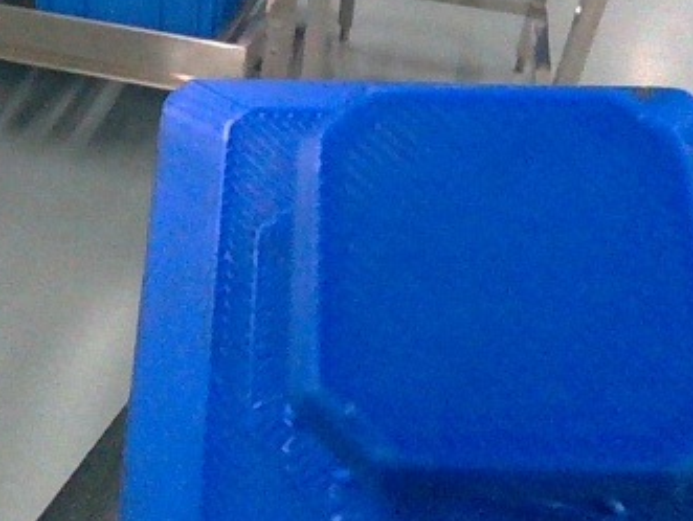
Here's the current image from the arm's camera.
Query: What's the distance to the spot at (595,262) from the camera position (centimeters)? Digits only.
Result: 6
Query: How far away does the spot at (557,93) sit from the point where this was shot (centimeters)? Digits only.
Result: 7
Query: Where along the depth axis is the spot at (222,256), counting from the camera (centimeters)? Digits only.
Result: 6
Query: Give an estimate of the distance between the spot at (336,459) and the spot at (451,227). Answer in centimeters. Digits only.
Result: 2
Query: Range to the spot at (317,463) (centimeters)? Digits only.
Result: 6
